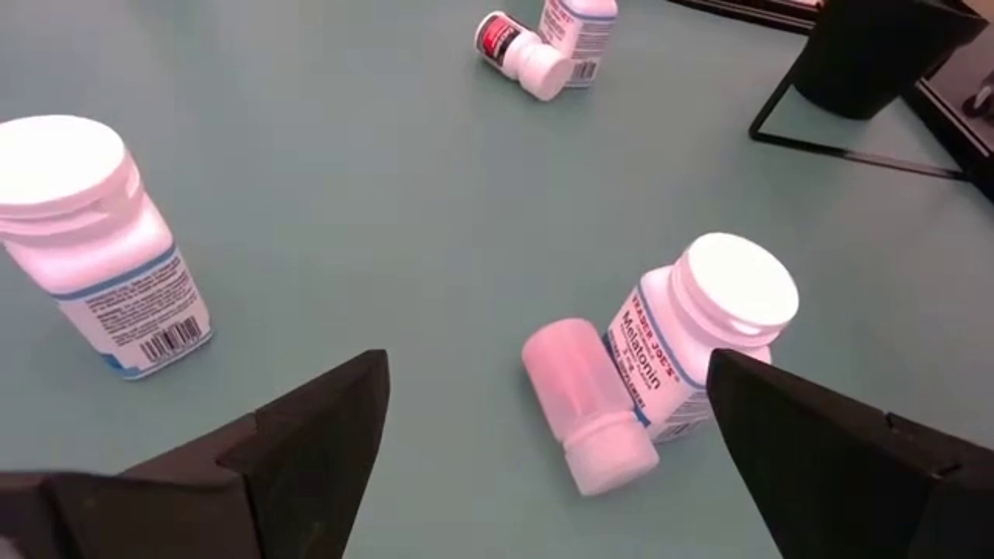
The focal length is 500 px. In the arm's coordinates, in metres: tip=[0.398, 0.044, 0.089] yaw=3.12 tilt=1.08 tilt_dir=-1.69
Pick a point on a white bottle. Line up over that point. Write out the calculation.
White bottle: at (84, 230)
Where the gripper would land: (481, 505)
Offset right in the picture ≈ -0.125 m
Offset up in the picture ≈ 0.044 m
Picture right, in the arm's axes = (cos(yaw), sin(yaw)) = (cos(3.12), sin(3.12)) = (-1.000, 0.022)
Picture up, in the arm's axes = (-sin(yaw), cos(yaw)) = (-0.022, -1.000)
Move = offset right × picture right + offset up × picture up = -0.125 × (-1.000, 0.022) + 0.044 × (-0.022, -1.000) = (0.124, -0.047) m
New position = tip + move = (0.398, 0.044) + (0.124, -0.047) = (0.522, -0.003) m
Distance to move = √(0.124² + (-0.047)²) = 0.133 m
Lined up before moving (within 0.02 m)? 0.133 ≥ 0.02, so no
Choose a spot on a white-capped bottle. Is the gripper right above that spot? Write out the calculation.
White-capped bottle: at (581, 31)
Where the gripper would land: (481, 505)
Offset right in the picture ≈ 0.054 m
Offset up in the picture ≈ 0.293 m
Picture right, in the arm's axes = (cos(yaw), sin(yaw)) = (cos(3.12), sin(3.12)) = (-1.000, 0.022)
Picture up, in the arm's axes = (-sin(yaw), cos(yaw)) = (-0.022, -1.000)
Move = offset right × picture right + offset up × picture up = 0.054 × (-1.000, 0.022) + 0.293 × (-0.022, -1.000) = (-0.060, -0.292) m
New position = tip + move = (0.398, 0.044) + (-0.060, -0.292) = (0.338, -0.248) m
Distance to move = √((-0.060)² + (-0.292)²) = 0.298 m
Lined up (within 0.02 m)? 0.298 ≥ 0.02, so no
